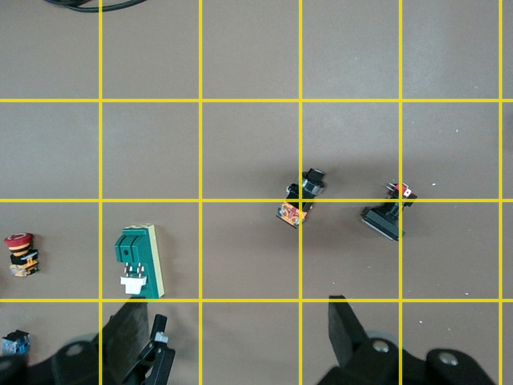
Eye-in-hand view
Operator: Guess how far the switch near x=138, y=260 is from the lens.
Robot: 45.6 centimeters
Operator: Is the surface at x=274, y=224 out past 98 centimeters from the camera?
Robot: no
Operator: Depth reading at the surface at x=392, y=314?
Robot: 41.4 centimeters
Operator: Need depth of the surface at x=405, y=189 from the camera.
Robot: 36.7 centimeters
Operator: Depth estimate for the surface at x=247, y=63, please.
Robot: 40.9 centimeters
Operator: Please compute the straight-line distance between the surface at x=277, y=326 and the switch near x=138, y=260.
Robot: 22.9 centimeters
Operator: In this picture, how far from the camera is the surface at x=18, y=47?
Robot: 50.2 centimeters
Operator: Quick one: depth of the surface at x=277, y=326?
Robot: 46.5 centimeters
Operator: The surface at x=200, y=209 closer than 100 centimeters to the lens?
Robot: yes
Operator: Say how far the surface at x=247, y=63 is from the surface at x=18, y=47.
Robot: 39.3 centimeters
